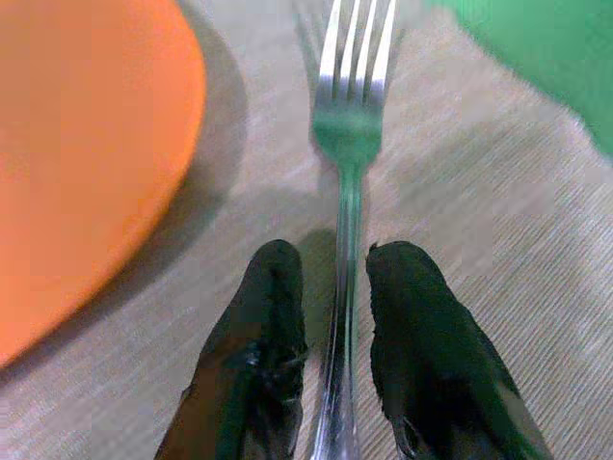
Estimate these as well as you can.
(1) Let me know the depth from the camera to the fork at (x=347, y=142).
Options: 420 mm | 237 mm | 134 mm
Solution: 134 mm
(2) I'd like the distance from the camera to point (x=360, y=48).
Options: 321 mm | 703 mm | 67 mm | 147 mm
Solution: 147 mm
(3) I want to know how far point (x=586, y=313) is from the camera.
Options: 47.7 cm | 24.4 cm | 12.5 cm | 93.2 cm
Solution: 12.5 cm
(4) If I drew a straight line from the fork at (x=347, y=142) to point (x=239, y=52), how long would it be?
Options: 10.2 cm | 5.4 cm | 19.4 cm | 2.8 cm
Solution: 5.4 cm
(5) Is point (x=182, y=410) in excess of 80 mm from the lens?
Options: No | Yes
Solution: No
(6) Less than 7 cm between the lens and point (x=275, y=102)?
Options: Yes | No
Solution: No
